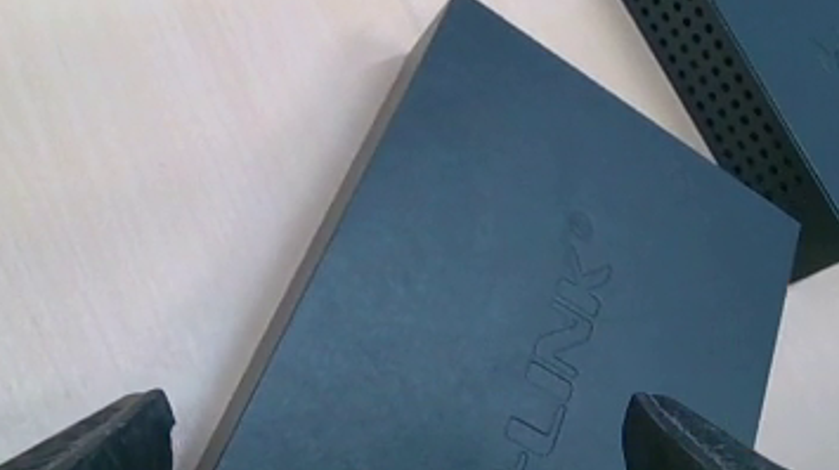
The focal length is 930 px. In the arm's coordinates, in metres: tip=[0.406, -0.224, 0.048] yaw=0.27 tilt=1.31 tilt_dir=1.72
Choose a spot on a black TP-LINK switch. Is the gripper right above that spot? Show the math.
Black TP-LINK switch: pixel (835, 20)
Where the gripper would land: (371, 429)
Error right in the picture ~ 0.132 m
Error up in the picture ~ 0.129 m
Picture right, in the arm's axes = (cos(yaw), sin(yaw)) = (cos(0.27), sin(0.27)) = (0.964, 0.267)
Picture up, in the arm's axes = (-sin(yaw), cos(yaw)) = (-0.267, 0.964)
Move = error right * picture right + error up * picture up = 0.132 * (0.964, 0.267) + 0.129 * (-0.267, 0.964) = (0.093, 0.160) m
New position = tip + move = (0.406, -0.224) + (0.093, 0.160) = (0.499, -0.064) m
Length of the move = sqrt(0.093**2 + 0.160**2) = 0.185 m
Lined up (within 0.02 m)? 0.185 >= 0.02, so no
